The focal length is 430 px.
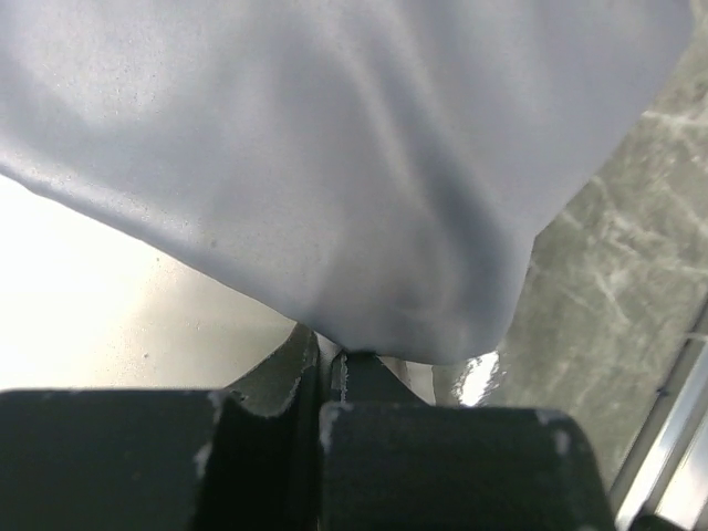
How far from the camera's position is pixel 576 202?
0.267 meters

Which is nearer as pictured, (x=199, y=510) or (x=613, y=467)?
(x=199, y=510)

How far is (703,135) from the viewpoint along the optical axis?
0.855 feet

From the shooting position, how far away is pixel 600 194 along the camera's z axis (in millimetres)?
266

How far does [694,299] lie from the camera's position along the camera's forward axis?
0.847ft

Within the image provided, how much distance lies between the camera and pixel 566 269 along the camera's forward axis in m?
0.266

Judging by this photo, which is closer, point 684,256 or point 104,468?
point 104,468

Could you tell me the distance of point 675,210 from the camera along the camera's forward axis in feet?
0.856

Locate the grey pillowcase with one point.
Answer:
(365, 167)

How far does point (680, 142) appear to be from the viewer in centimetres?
26.2

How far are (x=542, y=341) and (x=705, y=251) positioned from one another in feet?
0.363

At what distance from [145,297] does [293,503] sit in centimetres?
14.7

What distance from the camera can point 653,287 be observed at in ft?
0.855

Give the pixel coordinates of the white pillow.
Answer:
(100, 289)

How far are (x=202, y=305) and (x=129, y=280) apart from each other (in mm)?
37

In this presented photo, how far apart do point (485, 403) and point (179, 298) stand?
0.627 ft

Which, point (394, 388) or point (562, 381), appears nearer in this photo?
point (394, 388)

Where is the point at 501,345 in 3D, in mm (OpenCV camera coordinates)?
(93, 48, 269)

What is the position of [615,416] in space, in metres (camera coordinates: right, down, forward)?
(0.160, 0.090, 0.260)
